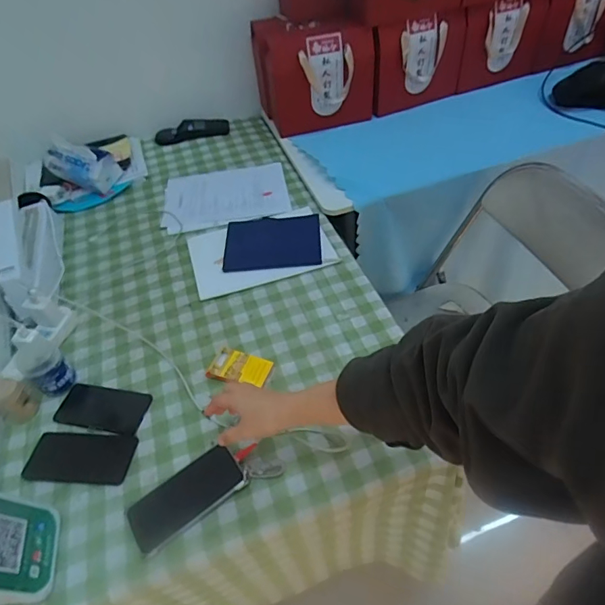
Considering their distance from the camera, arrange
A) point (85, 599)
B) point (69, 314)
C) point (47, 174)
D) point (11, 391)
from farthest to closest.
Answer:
point (47, 174) → point (69, 314) → point (11, 391) → point (85, 599)

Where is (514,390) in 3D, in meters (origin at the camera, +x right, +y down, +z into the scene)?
(0.133, 0.055, 0.278)

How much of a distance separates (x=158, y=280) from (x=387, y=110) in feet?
2.715

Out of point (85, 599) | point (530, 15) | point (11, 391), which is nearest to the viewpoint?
point (85, 599)

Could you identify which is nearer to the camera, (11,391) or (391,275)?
(11,391)

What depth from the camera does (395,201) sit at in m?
1.069

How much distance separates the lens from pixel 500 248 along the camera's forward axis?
1.174 m

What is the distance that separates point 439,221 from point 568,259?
0.305 meters

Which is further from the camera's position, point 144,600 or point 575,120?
point 575,120

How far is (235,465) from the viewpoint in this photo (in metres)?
0.639

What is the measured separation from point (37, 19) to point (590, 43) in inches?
66.51

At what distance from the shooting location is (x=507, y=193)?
1.015 meters

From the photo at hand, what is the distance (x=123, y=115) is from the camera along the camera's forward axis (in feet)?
5.026

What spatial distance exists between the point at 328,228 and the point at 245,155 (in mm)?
385

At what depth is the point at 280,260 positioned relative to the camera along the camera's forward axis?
91.3 centimetres

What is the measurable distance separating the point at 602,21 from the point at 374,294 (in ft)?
4.375

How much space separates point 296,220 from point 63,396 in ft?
1.877

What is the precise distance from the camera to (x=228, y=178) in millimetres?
1148

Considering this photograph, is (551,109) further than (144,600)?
Yes

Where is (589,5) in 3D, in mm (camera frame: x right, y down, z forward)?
(893, -925, 1352)

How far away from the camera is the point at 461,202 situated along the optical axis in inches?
42.81

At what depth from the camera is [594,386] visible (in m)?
0.206

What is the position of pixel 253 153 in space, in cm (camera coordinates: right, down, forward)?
(-13.2, -40.8, 121.6)
